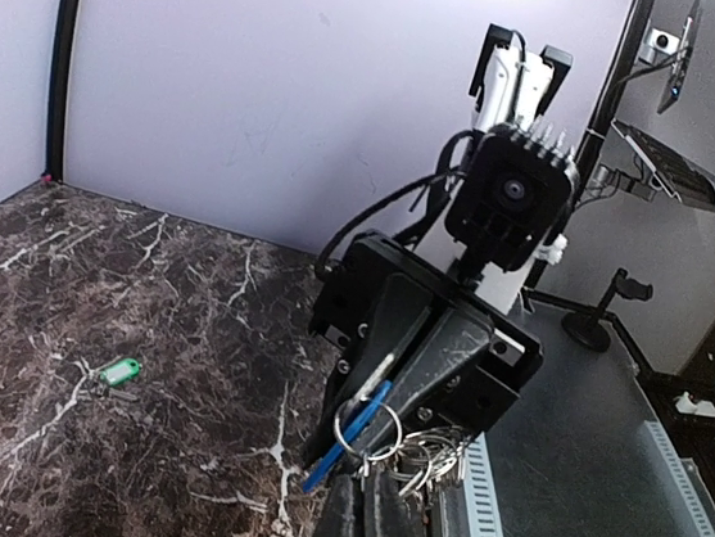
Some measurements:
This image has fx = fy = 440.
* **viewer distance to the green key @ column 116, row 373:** 419 mm.
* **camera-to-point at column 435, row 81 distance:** 687 mm.
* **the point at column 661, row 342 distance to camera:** 1164 mm.
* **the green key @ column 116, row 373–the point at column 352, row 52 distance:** 592 mm.
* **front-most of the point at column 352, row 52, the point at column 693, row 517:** The point at column 693, row 517.
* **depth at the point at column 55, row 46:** 640 mm.
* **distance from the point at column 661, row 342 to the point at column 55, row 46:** 1773 mm.
